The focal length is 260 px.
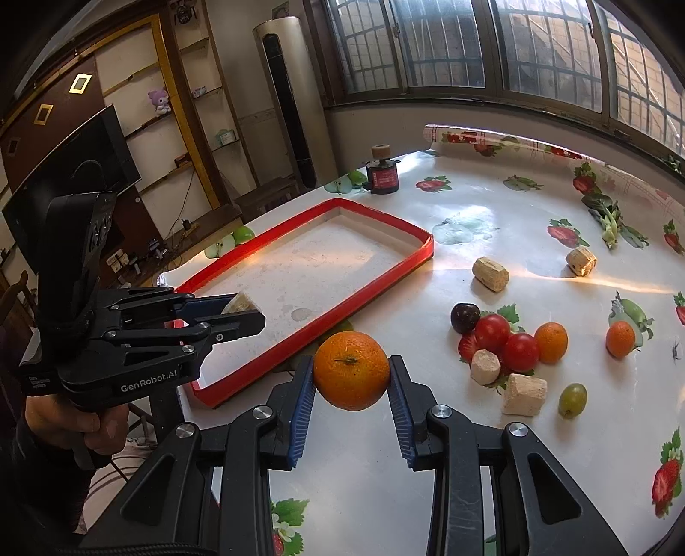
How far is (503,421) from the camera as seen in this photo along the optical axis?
0.16 metres

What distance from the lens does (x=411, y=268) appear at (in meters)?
0.28

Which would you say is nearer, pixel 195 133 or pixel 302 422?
pixel 302 422

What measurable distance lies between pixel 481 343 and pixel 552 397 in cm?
8.3

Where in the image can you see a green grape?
(573, 398)

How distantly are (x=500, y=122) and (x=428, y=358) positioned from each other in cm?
138.5

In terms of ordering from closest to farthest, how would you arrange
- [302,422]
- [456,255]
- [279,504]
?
[302,422], [279,504], [456,255]

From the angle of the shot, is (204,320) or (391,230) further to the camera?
(391,230)

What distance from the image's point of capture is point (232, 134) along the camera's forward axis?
64.02 inches

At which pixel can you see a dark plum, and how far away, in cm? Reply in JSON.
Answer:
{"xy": [466, 317], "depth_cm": 21.3}

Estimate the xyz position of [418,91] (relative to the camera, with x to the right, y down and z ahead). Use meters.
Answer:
(0.451, -1.334, 1.310)

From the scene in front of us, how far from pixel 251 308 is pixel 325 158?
81.35 inches

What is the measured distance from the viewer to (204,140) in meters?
1.53

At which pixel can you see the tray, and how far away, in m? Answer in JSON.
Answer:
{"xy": [377, 220], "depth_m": 0.366}

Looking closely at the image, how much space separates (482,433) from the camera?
0.220 ft

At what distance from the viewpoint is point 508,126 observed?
3.098 feet

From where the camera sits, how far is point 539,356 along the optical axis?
177 millimetres

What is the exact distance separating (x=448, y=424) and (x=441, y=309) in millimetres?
196

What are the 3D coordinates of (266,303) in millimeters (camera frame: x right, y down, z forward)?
(-99, 10, 302)

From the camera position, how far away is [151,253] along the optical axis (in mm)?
1496
